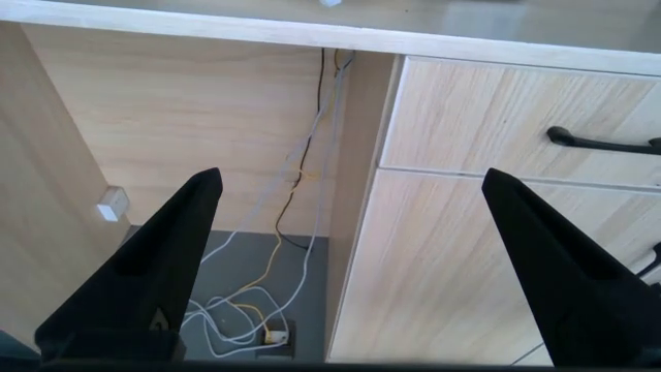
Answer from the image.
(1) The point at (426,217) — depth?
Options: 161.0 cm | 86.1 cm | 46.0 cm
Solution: 46.0 cm
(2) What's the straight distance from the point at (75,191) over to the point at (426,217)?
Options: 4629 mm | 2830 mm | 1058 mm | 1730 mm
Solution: 1058 mm
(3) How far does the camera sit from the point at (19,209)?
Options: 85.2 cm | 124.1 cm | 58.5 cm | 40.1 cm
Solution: 85.2 cm
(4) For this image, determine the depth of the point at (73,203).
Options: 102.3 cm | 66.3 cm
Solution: 102.3 cm
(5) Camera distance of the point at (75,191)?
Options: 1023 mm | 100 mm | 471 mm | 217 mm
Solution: 1023 mm
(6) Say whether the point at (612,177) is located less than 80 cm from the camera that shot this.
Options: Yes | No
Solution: Yes
